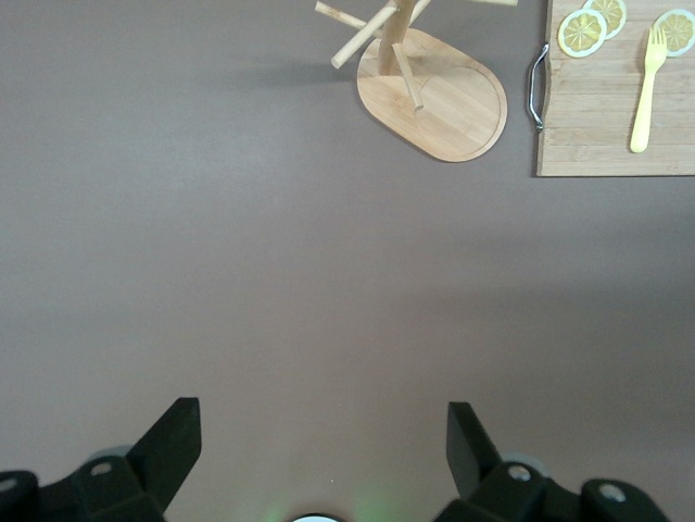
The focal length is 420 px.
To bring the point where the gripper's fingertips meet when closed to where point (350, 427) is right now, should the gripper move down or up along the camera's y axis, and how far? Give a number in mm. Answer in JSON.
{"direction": "down", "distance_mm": 197}

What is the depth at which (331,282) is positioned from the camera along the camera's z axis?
63.1 centimetres

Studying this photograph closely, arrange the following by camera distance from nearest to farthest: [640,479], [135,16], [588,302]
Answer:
[135,16] < [588,302] < [640,479]

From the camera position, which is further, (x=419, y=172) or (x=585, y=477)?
(x=585, y=477)

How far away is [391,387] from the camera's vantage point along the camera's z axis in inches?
26.00

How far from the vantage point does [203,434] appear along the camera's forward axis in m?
0.677

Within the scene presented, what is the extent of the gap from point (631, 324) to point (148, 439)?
715 mm

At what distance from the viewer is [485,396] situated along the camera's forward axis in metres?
0.662

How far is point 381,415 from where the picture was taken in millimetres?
669

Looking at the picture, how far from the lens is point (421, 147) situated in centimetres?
59.2

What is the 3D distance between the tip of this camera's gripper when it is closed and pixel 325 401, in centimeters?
52.5

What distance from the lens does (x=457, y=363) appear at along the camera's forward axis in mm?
653

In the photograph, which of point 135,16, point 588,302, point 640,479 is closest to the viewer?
point 135,16

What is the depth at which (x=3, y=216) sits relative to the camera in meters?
0.616

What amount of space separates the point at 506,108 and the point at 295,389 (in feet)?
1.703

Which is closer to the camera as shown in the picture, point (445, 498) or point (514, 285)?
point (514, 285)

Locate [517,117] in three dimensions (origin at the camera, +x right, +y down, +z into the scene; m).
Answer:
(0.234, -0.207, 0.589)

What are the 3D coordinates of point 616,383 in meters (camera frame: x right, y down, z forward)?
(0.417, 0.185, 0.656)

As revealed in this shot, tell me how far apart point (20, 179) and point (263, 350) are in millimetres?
432

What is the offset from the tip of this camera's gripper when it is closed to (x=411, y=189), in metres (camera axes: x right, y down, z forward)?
(0.097, -0.171, 0.443)

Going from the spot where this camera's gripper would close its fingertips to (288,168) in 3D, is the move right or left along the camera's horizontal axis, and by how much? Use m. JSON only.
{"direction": "left", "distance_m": 0.079}

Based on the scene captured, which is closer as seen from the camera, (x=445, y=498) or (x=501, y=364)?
(x=501, y=364)

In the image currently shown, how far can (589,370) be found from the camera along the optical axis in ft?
2.143

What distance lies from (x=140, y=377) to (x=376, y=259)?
0.415m

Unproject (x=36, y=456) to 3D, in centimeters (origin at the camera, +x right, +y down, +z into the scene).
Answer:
(-51.6, 31.2, 68.5)

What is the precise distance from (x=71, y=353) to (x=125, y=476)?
67.8 cm

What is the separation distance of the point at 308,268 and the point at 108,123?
35.1cm
